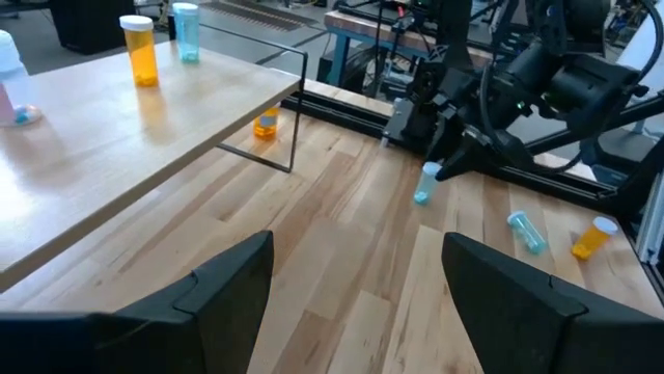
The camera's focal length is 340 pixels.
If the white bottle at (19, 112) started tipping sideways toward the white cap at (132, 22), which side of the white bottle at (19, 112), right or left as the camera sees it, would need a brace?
Right

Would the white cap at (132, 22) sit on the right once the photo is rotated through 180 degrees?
Yes

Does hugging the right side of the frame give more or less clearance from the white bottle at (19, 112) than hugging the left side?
More

